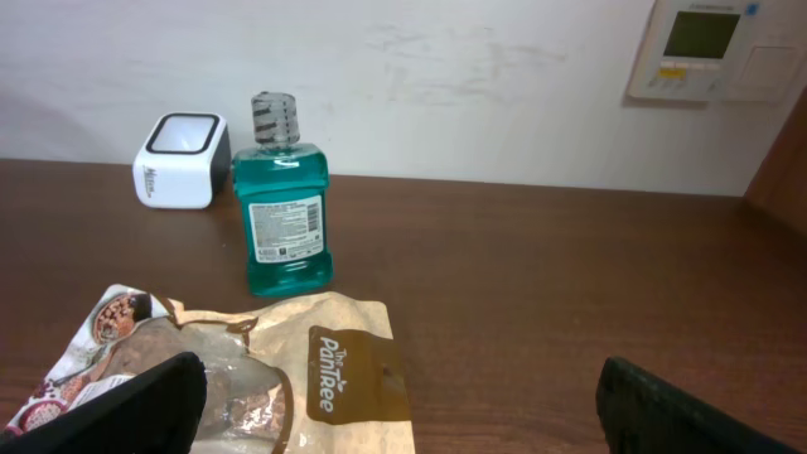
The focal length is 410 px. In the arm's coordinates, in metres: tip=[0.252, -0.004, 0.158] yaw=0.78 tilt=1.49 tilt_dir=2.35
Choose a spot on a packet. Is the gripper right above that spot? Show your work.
Packet: at (304, 367)
Spot straight below the gripper: below the image
Gap right in the image ≈ -0.057 m
Gap up in the image ≈ 0.123 m
Image right, in the arm's axes = (cos(yaw), sin(yaw)) = (cos(0.78), sin(0.78)) = (0.711, 0.703)
Image up, in the arm's axes = (-sin(yaw), cos(yaw)) = (-0.703, 0.711)
Move = gap right × image right + gap up × image up = -0.057 × (0.711, 0.703) + 0.123 × (-0.703, 0.711) = (-0.127, 0.047) m
New position = tip + move = (0.252, -0.004) + (-0.127, 0.047) = (0.125, 0.043) m
Distance to move = √((-0.127)² + 0.047²) = 0.135 m
Lined up (within 0.02 m)? 0.135 ≥ 0.02, so no
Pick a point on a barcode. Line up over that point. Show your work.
Barcode: at (315, 206)
Spot straight below the gripper: below the image
Gap right in the image ≈ -0.069 m
Gap up in the image ≈ 0.243 m
Image right, in the arm's axes = (cos(yaw), sin(yaw)) = (cos(0.78), sin(0.78)) = (0.711, 0.703)
Image up, in the arm's axes = (-sin(yaw), cos(yaw)) = (-0.703, 0.711)
Move = gap right × image right + gap up × image up = -0.069 × (0.711, 0.703) + 0.243 × (-0.703, 0.711) = (-0.220, 0.124) m
New position = tip + move = (0.252, -0.004) + (-0.220, 0.124) = (0.032, 0.120) m
Distance to move = √((-0.220)² + 0.124²) = 0.253 m
Already lined up (within 0.02 m)? 0.253 ≥ 0.02, so no
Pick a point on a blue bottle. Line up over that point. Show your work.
Blue bottle: at (281, 180)
Spot straight below the gripper: below the image
Gap right in the image ≈ -0.092 m
Gap up in the image ≈ 0.229 m
Image right, in the arm's axes = (cos(yaw), sin(yaw)) = (cos(0.78), sin(0.78)) = (0.711, 0.703)
Image up, in the arm's axes = (-sin(yaw), cos(yaw)) = (-0.703, 0.711)
Move = gap right × image right + gap up × image up = -0.092 × (0.711, 0.703) + 0.229 × (-0.703, 0.711) = (-0.226, 0.098) m
New position = tip + move = (0.252, -0.004) + (-0.226, 0.098) = (0.026, 0.094) m
Distance to move = √((-0.226)² + 0.098²) = 0.246 m
Already lined up (within 0.02 m)? 0.246 ≥ 0.02, so no
